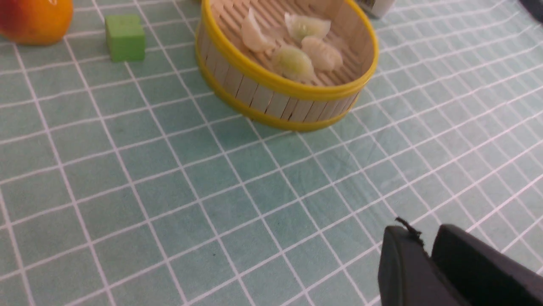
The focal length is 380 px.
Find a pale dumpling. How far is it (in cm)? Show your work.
Position in the image: (325, 55)
Edges: (310, 36), (334, 69)
Apparent size = sqrt((334 - 310)^2 + (69 - 36)^2) = 41 px
True size ≈ 5.1 cm
Depth = focal length * true size / apparent size = 380 * 5.1 / 41 = 47.3 cm
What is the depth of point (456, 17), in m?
0.741
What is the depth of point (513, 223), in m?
0.480
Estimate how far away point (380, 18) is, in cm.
63.8
